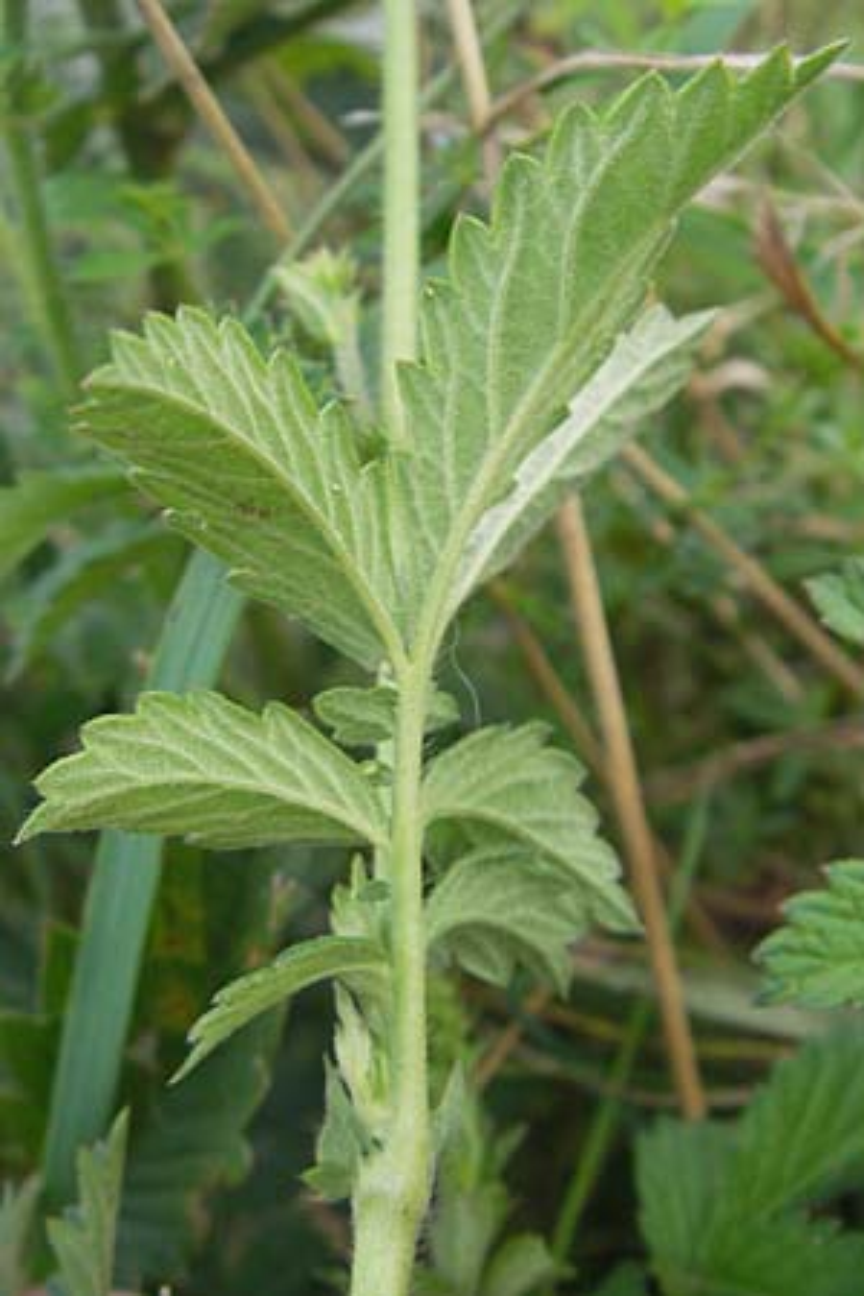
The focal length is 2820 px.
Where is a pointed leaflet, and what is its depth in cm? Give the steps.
Pixel: (557, 286)
Opposite edges: (407, 591), (781, 50)
Size in pixels = sqrt((781 - 407)**2 + (591 - 50)**2) = 658 px
Real size ~ 5.3 cm
Depth = focal length * real size / size in pixels = 2820 * 5.3 / 658 = 22.7 cm
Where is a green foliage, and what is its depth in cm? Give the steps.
Pixel: (208, 779)
Opposite edges: (50, 770), (370, 784)
Size in pixels = sqrt((370 - 50)**2 + (784 - 770)**2) = 320 px
Real size ~ 2.6 cm
Depth = focal length * real size / size in pixels = 2820 * 2.6 / 320 = 22.9 cm
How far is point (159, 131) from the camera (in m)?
0.407
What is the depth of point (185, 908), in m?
0.302
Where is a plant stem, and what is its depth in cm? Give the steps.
Pixel: (629, 807)
Opposite edges: (571, 496), (698, 1118)
Size in pixels = sqrt((698 - 571)**2 + (1118 - 496)**2) = 635 px
Real size ~ 7.2 cm
Depth = focal length * real size / size in pixels = 2820 * 7.2 / 635 = 32.0 cm
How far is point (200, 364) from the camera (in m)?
0.220
